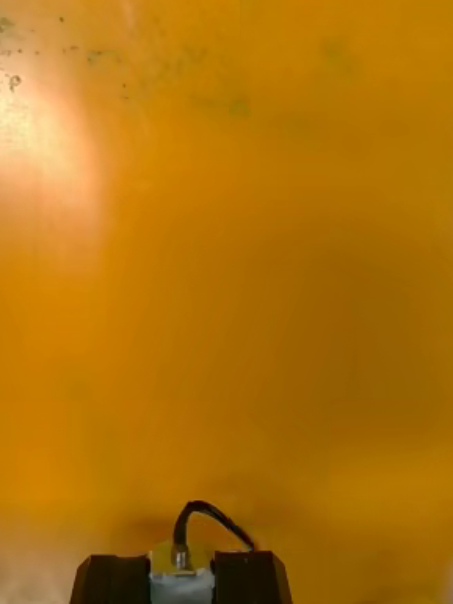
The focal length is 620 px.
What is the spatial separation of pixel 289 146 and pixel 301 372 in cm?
4.1

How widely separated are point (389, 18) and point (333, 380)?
2.58 inches

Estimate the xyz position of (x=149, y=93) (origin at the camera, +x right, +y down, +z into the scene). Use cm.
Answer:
(-1.3, -3.6, 10.4)

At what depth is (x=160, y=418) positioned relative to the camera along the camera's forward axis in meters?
0.114

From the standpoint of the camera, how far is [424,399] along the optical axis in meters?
0.121

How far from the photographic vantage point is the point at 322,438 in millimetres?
119

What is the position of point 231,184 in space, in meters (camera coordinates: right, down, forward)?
(0.001, -0.021, 0.109)

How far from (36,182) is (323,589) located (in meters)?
0.096

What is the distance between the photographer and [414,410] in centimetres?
12.1

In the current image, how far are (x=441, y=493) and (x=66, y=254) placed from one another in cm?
8.6

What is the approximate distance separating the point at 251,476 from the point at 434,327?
4.5 centimetres

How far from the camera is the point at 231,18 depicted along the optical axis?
104mm

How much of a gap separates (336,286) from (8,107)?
66mm

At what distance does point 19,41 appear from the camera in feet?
0.328

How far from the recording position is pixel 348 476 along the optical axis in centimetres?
12.1

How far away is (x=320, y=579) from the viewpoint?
0.124 m

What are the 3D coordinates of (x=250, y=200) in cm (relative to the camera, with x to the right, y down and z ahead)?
(0.4, -1.8, 11.0)

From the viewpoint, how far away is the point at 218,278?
0.366ft
